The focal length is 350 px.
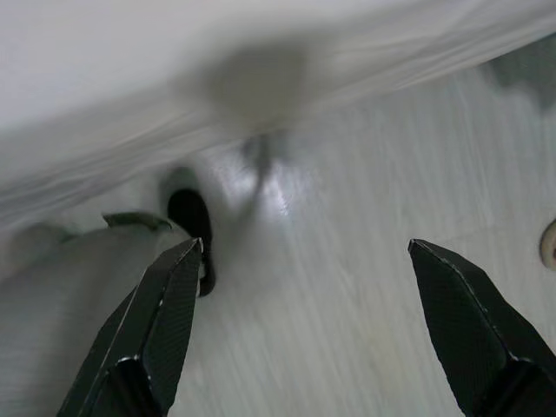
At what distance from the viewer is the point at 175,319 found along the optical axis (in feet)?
0.277

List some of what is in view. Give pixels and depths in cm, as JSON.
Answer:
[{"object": "floor", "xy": [365, 260], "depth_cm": 64.4}]

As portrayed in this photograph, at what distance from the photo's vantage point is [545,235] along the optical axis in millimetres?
647

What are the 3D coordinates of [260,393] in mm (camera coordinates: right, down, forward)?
(-36, 369, 677)

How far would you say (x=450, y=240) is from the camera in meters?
0.643

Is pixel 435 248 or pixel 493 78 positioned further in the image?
pixel 493 78

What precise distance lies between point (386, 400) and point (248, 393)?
27.4 centimetres

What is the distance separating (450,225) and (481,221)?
5.9cm

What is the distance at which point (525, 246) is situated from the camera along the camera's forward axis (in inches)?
25.65

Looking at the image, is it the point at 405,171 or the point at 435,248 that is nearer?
the point at 435,248

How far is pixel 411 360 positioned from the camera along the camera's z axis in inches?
26.79

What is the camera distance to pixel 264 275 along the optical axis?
2.096 feet

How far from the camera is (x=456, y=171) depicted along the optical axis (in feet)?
2.043

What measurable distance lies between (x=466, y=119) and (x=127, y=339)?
0.669 metres

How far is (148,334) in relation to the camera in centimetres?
7.1

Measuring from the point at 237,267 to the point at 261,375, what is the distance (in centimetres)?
22.4

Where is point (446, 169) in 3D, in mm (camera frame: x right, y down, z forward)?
(297, -59, 621)
